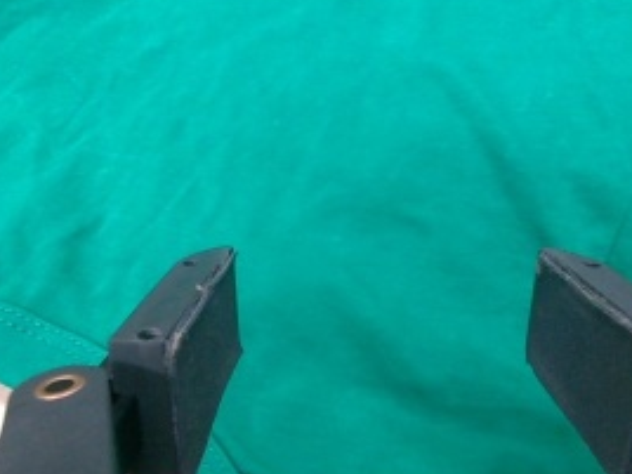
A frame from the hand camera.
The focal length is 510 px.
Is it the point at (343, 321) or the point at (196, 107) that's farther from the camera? That's the point at (196, 107).
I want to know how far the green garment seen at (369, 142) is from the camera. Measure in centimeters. Roughly 17.0 cm.
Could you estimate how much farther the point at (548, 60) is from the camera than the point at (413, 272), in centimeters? It's 3.4 cm deeper.
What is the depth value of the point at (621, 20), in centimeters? 19.2 cm or so.
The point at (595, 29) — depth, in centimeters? Looks like 19.0 cm.
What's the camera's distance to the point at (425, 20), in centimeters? Maybe 19.6 cm.
